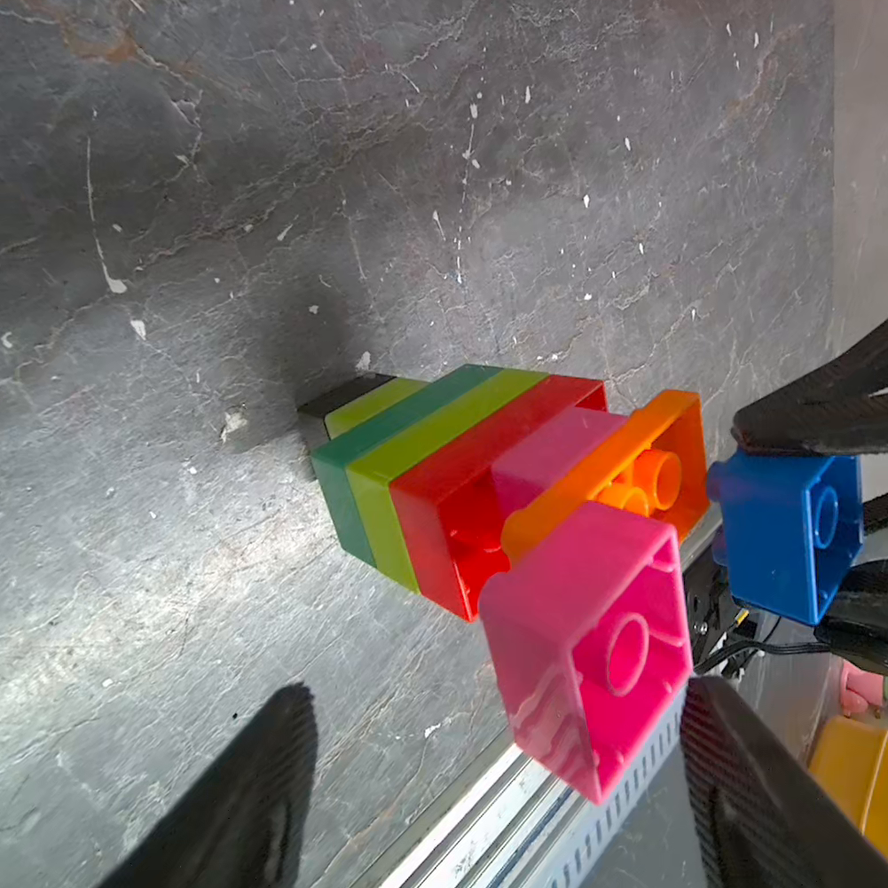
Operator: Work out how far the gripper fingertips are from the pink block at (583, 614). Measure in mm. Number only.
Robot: 24
